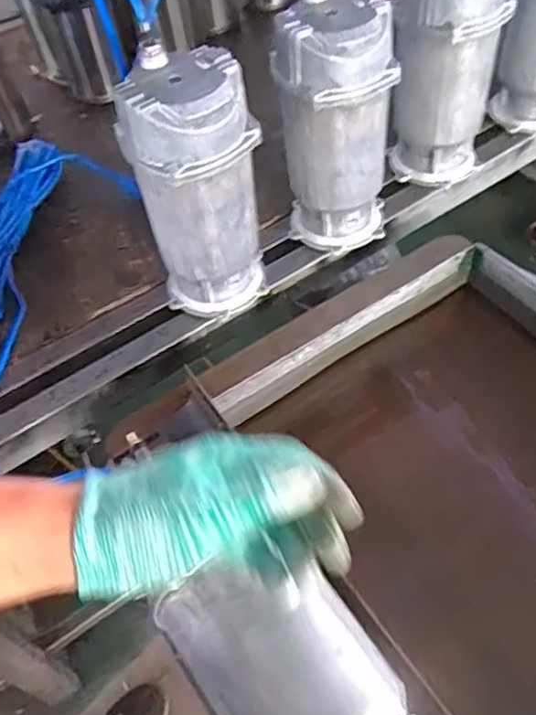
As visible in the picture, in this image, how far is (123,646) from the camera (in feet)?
4.385

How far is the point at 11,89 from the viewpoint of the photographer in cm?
104.9

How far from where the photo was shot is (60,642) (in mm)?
1215

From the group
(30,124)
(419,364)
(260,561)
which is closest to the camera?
(260,561)

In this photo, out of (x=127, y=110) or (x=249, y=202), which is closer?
(x=127, y=110)

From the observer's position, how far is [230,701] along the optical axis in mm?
469

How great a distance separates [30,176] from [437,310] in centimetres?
64.4

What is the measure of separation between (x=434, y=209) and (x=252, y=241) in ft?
1.136

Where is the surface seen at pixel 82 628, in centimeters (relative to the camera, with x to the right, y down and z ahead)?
(-35.1, 50.9, 122.0)

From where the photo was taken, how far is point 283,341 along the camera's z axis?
2.531ft

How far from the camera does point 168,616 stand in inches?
19.57

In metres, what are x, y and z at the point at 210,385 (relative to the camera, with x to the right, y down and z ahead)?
(-0.067, 0.031, 0.740)

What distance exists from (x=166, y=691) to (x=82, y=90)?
3.981 feet

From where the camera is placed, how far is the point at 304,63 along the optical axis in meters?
0.653

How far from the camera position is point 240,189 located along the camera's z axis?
0.663m

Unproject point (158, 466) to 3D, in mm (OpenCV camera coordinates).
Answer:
(-61, 60, 355)

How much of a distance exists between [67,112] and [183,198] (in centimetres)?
68.2

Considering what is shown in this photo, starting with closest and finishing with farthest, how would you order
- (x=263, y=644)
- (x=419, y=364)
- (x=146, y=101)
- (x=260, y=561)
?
1. (x=260, y=561)
2. (x=263, y=644)
3. (x=146, y=101)
4. (x=419, y=364)

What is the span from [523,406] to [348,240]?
0.327m

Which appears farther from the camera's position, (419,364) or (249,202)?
(419,364)

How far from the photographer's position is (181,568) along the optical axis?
1.165 feet

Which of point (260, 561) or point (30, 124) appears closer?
point (260, 561)

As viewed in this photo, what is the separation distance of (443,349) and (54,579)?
689mm
